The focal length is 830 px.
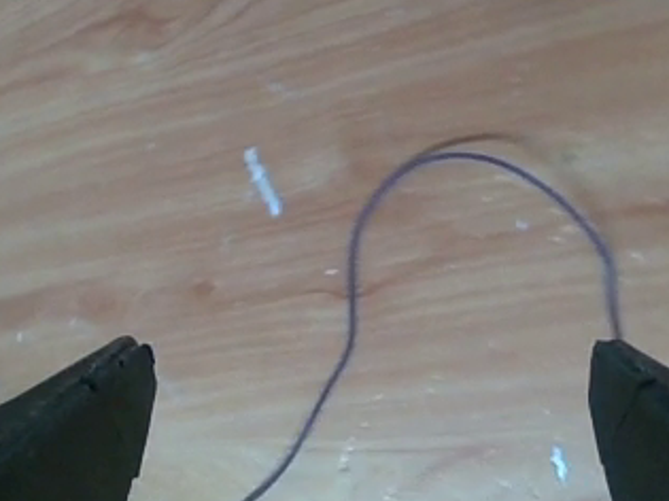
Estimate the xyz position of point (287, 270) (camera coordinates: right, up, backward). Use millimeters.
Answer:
(-17, -7, -302)

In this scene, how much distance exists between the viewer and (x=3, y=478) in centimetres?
10.1

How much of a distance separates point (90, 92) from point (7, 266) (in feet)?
0.276

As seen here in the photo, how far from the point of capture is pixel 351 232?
291mm

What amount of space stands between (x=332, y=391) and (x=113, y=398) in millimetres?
172

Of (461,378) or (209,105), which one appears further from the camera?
(209,105)

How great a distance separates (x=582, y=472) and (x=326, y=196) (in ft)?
0.421

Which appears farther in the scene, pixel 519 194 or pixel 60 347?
pixel 60 347

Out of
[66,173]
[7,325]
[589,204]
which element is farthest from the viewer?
[7,325]

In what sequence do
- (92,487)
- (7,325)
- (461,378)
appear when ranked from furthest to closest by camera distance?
(7,325), (461,378), (92,487)

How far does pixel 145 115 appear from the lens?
0.315 metres

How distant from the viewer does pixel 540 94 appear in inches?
10.23

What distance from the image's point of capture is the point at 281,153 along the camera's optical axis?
296 mm

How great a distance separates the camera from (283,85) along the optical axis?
0.960 feet

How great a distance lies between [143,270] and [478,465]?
147mm

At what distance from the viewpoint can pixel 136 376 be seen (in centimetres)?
14.5

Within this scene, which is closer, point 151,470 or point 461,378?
point 461,378

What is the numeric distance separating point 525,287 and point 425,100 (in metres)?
0.070

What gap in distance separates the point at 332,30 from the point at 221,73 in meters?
0.045

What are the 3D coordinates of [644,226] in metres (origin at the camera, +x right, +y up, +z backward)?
(0.097, 0.008, -0.254)

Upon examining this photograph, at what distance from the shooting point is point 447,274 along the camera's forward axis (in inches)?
11.02

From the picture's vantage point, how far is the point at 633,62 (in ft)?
0.814

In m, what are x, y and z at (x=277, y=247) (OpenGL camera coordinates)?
(-0.021, 0.001, -0.302)
